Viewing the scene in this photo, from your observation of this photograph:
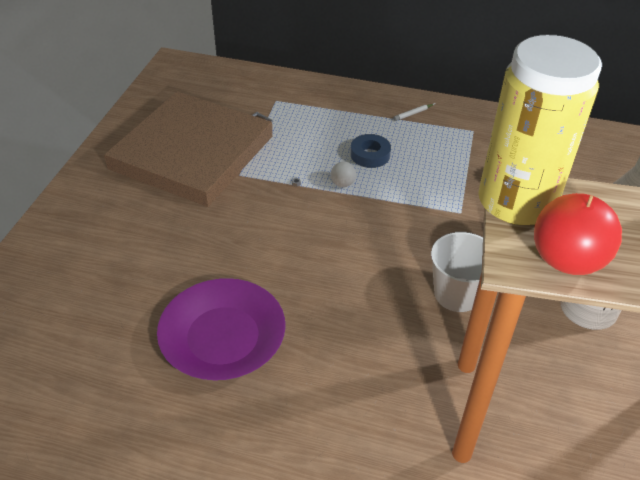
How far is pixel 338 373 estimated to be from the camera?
2.921 feet

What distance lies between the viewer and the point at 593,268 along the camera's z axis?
57.2 centimetres

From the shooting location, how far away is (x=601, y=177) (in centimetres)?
116.0

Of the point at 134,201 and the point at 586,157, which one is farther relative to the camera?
the point at 586,157

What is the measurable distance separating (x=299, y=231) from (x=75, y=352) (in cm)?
35.4

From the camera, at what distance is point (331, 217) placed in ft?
3.561

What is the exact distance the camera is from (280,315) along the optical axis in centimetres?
92.6

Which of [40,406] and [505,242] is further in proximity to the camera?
[40,406]

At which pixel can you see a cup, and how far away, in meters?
(458, 264), 0.987 meters

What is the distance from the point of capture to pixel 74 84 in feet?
8.879

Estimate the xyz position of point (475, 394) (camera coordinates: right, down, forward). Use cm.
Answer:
(15.4, 15.3, 71.6)

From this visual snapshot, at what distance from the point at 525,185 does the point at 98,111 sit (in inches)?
88.48

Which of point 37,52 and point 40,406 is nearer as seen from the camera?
point 40,406

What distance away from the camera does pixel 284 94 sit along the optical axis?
131.0 cm

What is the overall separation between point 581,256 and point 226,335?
19.57 inches

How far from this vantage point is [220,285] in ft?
3.161

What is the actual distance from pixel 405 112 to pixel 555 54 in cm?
70.9

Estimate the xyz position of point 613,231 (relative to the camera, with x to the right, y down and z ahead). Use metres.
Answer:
(0.229, -0.007, 0.563)
